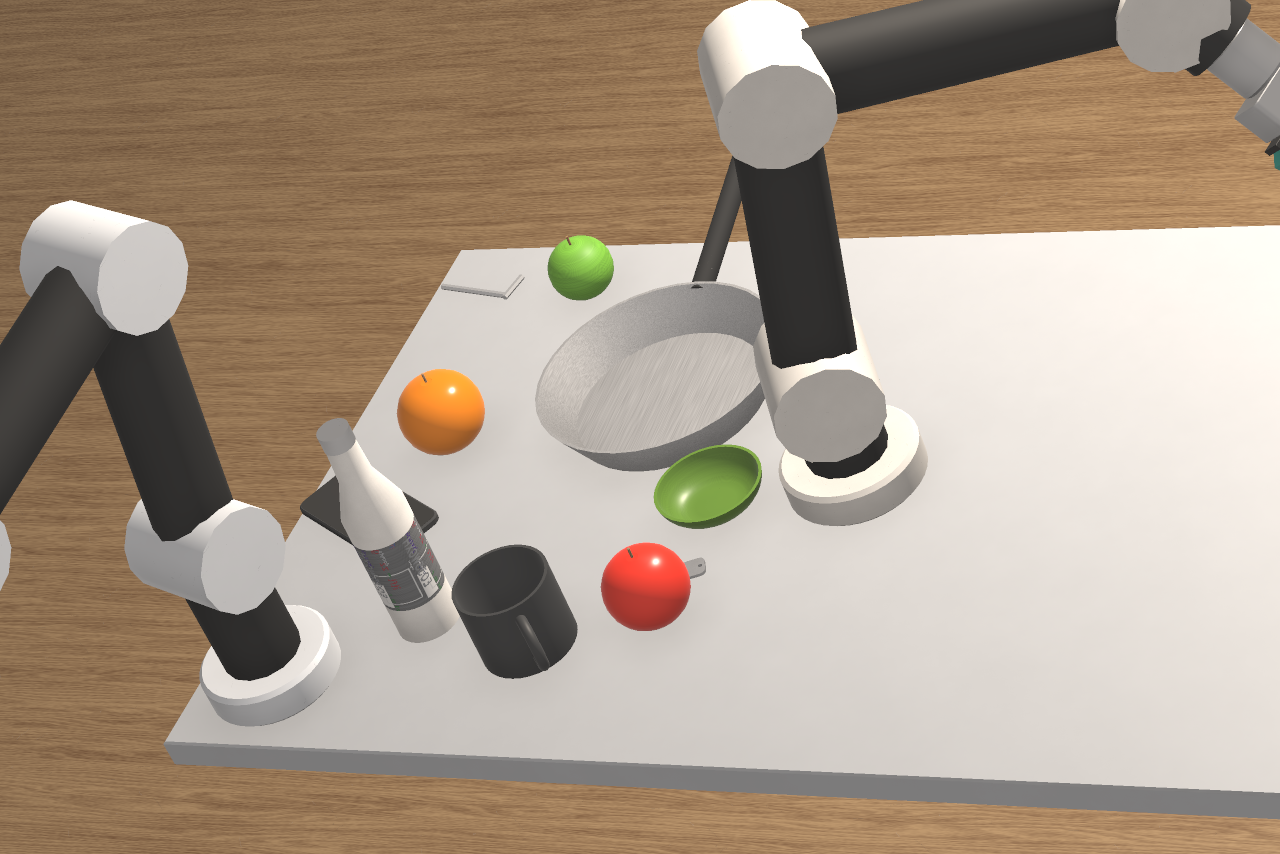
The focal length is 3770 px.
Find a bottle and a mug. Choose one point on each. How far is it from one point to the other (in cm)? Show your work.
Bottle: at (388, 540), depth: about 329.8 cm
Mug: at (514, 611), depth: about 324.1 cm
Gap across the image: about 12.7 cm
Depth gap = 329.8 - 324.1 = 5.7 cm
Distance = sqrt(gap across the image^2 + depth gap^2) = sqrt(12.7^2 + 5.7^2) = 13.9 cm
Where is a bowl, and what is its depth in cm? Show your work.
Position in the image: (709, 486)
Opposite edges: (655, 505), (761, 470)
Size in pixels = sqrt((761 - 655)^2 + (505 - 470)^2) = 112 px
True size: about 10.0 cm
Distance = focal length * true size / size in pixels = 3770 * 10.0 / 112 = 336.6 cm
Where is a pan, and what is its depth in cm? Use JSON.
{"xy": [660, 366], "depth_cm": 355.7}
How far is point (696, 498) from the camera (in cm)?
338.7
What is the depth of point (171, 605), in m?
4.713
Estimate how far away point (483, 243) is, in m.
5.094
